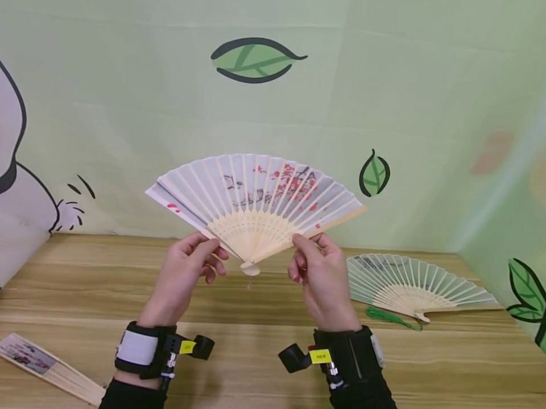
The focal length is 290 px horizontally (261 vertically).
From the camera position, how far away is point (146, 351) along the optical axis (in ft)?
1.041

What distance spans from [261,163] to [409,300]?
1.402 ft

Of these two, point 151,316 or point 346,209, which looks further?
point 346,209

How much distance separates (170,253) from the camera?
15.17 inches

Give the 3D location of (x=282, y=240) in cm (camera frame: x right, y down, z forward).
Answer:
(1.3, 5.5, 41.3)

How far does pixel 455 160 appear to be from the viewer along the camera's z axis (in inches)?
24.40

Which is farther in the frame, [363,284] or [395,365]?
[363,284]

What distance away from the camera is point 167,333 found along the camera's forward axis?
0.344 meters

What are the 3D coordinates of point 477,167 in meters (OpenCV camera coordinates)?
(0.422, -0.085, 0.638)

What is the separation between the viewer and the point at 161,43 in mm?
398

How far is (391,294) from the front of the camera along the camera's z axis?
0.626m

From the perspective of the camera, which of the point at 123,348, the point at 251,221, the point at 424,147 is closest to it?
the point at 123,348

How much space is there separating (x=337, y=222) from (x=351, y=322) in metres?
0.152

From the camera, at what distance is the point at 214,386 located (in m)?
0.435

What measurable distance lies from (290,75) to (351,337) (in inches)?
16.36

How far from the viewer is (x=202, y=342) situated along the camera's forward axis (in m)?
0.370

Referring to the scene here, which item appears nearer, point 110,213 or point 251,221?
point 251,221

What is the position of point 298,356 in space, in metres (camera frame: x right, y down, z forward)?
(0.029, 0.195, 0.341)

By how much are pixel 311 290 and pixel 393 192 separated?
14.91 inches

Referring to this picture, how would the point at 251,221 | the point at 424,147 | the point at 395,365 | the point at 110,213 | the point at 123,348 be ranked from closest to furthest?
the point at 123,348 < the point at 251,221 < the point at 395,365 < the point at 424,147 < the point at 110,213

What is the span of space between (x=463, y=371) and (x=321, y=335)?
31.2 cm

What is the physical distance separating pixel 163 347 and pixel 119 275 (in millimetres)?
330

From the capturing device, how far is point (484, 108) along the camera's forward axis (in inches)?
21.78
